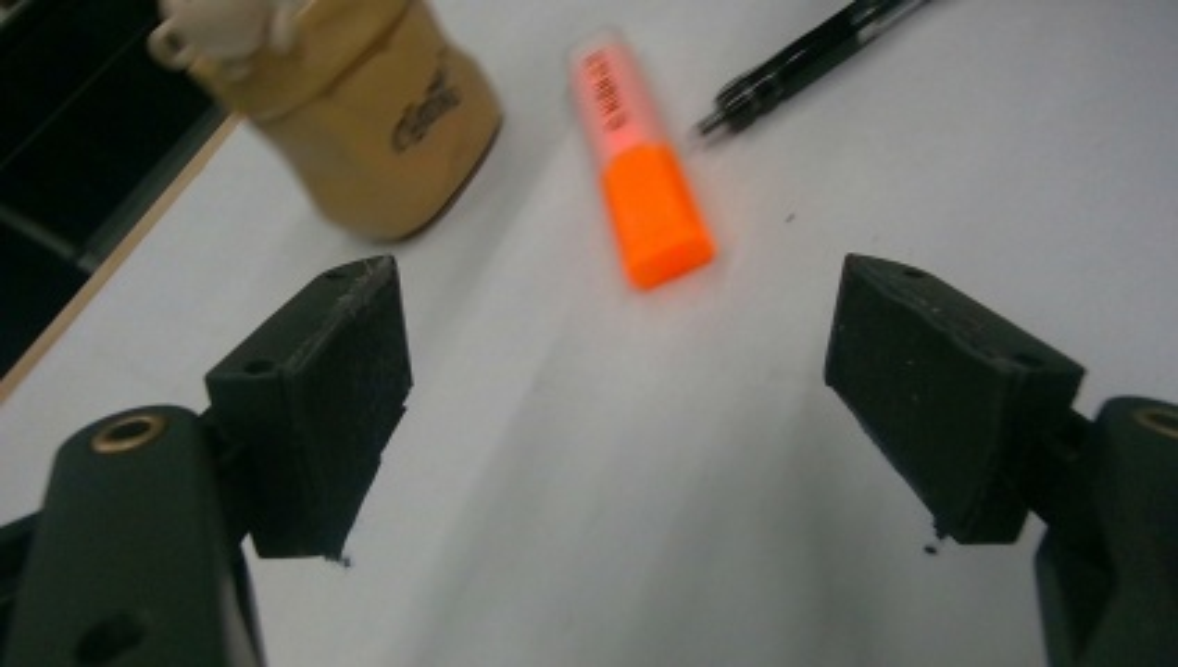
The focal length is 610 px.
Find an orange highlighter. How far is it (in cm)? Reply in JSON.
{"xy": [665, 240], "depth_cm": 15.5}
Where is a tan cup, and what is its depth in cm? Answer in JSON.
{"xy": [373, 106], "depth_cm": 19.3}
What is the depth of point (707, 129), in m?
0.185
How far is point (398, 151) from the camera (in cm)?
20.4
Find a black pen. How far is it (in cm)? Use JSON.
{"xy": [832, 43], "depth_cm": 17.6}
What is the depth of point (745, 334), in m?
0.145
